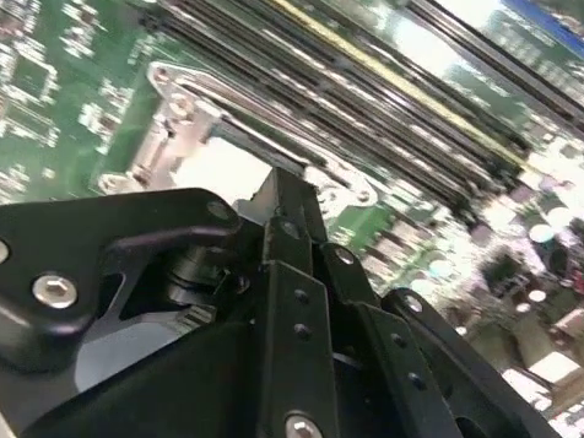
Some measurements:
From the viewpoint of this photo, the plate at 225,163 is 0.19m away.
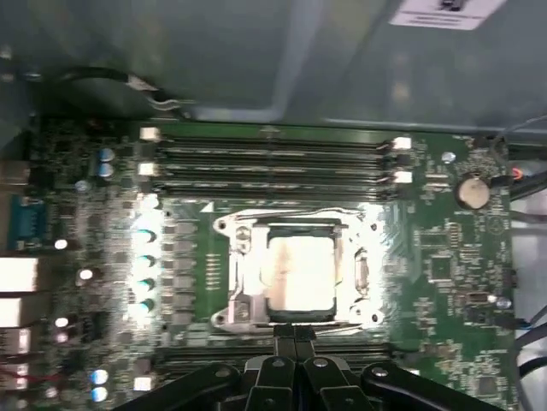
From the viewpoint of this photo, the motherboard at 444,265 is 0.22m away.
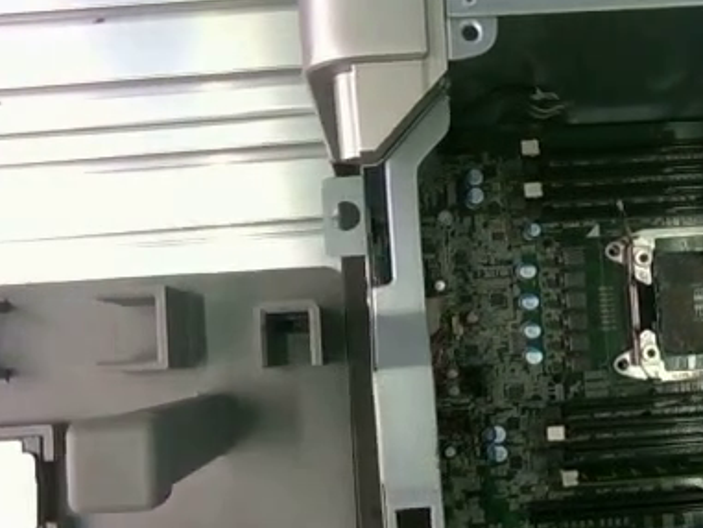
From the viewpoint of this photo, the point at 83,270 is 0.39m away.
